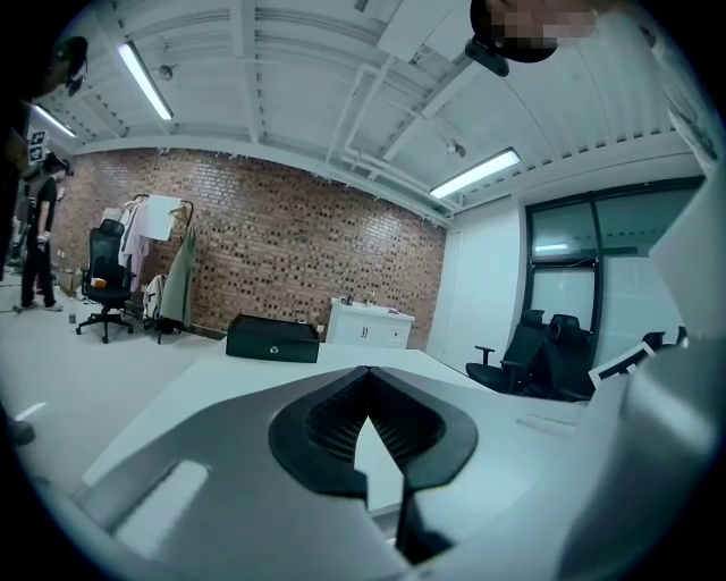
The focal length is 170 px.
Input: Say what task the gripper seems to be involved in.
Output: possibly reaching for the black box
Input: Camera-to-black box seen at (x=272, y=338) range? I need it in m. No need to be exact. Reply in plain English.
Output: In camera coordinates, the black box seen at (x=272, y=338) has a depth of 0.4 meters.
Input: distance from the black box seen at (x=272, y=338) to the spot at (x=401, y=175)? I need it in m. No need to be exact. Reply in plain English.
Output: The straight-line distance between the black box seen at (x=272, y=338) and the spot at (x=401, y=175) is 2.4 meters.
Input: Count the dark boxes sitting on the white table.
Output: one
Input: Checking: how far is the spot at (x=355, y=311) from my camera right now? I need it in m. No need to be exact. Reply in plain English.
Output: Relative to the camera, the spot at (x=355, y=311) sits at a depth of 1.9 meters.
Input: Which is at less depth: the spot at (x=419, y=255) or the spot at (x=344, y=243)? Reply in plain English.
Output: In the comparison between the spot at (x=419, y=255) and the spot at (x=344, y=243), the closer to the camera is the spot at (x=344, y=243).
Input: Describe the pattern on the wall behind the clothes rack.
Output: brickwork in mixed browns
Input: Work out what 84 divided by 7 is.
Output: 12
